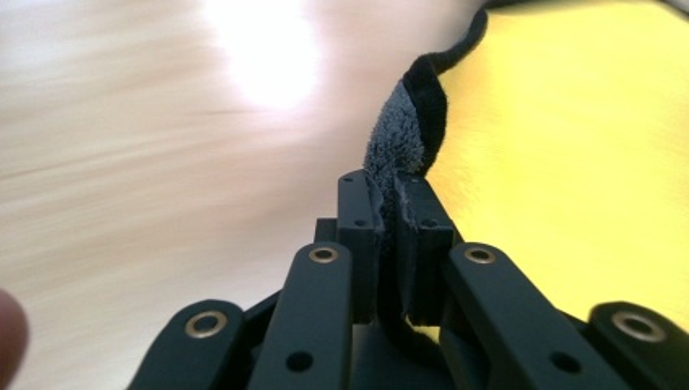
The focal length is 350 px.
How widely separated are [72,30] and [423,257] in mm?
278

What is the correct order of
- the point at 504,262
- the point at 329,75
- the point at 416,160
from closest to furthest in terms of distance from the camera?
1. the point at 504,262
2. the point at 416,160
3. the point at 329,75

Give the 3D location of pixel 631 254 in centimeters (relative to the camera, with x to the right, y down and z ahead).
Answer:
(12.3, 2.5, 15.0)

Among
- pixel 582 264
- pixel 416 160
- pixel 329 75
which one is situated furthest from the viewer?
pixel 329 75

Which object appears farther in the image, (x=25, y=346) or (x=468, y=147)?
(x=468, y=147)

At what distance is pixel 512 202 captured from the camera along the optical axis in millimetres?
164

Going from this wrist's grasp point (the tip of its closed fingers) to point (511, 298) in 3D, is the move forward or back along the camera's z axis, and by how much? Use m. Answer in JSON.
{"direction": "back", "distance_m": 0.049}

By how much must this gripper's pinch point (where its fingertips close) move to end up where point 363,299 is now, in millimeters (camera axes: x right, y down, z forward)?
(-5, 23, -28)

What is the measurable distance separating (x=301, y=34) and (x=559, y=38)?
0.173 m

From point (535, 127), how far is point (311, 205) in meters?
0.129

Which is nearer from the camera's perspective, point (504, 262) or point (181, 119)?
point (504, 262)

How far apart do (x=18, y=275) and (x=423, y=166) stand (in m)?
0.165

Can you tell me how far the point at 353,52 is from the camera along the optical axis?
8.74 inches

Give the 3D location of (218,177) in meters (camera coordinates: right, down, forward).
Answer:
(-0.060, -0.008, 0.169)

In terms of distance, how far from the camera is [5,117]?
18.8 cm

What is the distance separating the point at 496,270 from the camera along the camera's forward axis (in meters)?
0.070

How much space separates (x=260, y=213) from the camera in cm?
15.9

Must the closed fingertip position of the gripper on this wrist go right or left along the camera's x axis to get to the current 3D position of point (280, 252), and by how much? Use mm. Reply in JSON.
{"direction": "left", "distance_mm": 37}

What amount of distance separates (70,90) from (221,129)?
9.7cm

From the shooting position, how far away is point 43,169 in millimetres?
170

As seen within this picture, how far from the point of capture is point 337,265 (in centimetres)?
7.2

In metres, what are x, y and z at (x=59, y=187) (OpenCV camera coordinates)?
(-0.134, -0.004, 0.165)

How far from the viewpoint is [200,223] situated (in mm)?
156

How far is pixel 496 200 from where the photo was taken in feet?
0.537

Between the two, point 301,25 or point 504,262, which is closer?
point 504,262

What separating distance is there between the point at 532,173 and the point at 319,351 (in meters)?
0.159

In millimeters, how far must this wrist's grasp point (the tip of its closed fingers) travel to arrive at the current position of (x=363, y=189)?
11
